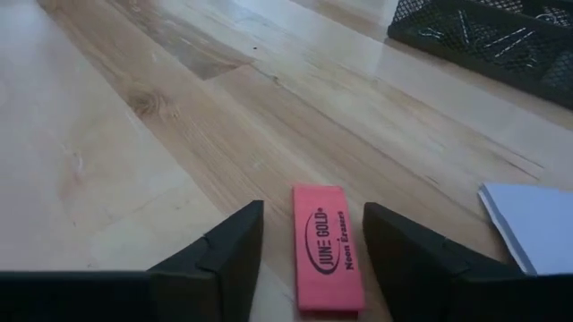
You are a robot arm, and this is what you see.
**Question:** What tool-frame translation puts the tip on the pink eraser at (329,277)? (in cm) Count right and down and forward as positive.
**Answer:** +0.1, +0.1, -3.4

